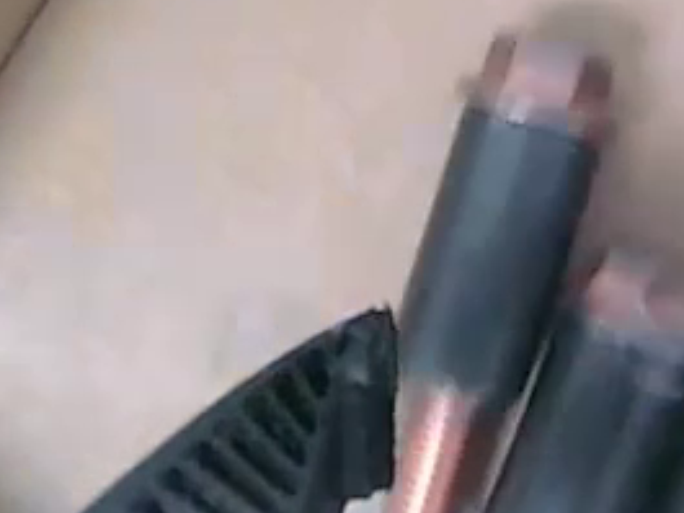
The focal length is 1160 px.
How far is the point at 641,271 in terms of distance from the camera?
14.0 centimetres

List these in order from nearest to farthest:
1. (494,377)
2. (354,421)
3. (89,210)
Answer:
(354,421) → (494,377) → (89,210)

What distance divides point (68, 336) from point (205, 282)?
21 millimetres

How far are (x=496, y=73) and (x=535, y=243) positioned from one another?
0.072 ft

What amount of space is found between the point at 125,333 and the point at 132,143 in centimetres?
2.7

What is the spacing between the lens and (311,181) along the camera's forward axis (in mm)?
168

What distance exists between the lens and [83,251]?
6.84 inches

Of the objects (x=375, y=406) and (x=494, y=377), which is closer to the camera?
(x=375, y=406)

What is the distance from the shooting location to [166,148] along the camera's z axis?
172 millimetres

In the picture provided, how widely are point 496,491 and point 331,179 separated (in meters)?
0.050

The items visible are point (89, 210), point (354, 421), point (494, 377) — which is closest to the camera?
point (354, 421)

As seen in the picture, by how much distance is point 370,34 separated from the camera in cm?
16.7

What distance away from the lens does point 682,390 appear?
5.32 inches

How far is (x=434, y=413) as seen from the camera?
5.68 inches

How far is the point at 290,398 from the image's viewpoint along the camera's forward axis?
0.392 ft

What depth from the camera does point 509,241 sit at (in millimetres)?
139

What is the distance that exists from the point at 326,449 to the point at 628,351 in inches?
1.65

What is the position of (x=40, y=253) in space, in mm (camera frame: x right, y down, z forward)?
(-42, -1, 175)

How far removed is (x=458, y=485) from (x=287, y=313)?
0.120ft

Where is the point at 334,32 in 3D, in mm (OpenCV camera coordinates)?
(-1, -32, 168)

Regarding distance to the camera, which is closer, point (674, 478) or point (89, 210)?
point (674, 478)

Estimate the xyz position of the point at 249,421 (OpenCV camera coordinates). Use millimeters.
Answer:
(-9, 16, 114)
